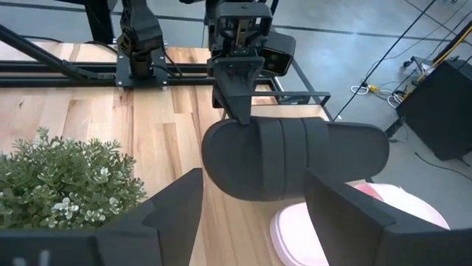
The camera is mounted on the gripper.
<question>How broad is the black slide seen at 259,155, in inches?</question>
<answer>3.6</answer>
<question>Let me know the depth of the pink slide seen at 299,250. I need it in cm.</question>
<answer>28.7</answer>
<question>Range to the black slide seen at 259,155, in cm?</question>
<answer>27.1</answer>
